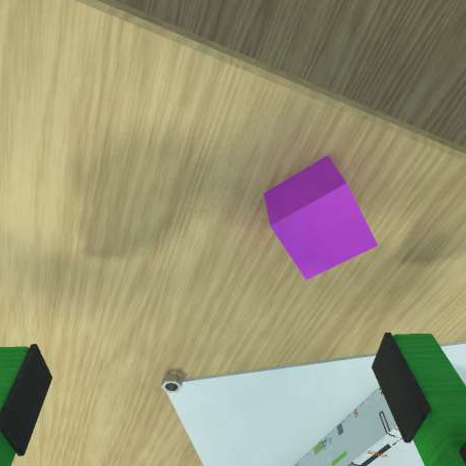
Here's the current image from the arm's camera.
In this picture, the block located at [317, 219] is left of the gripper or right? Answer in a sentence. With respect to the fingers, the block located at [317, 219] is located on the right.
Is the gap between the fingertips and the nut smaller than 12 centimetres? Yep.
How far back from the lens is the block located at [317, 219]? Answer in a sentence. Measured from the camera, the block located at [317, 219] is 11.6 centimetres away.
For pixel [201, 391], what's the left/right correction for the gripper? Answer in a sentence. The off-center distance of pixel [201, 391] from the gripper centerline is 0.4 centimetres to the left.
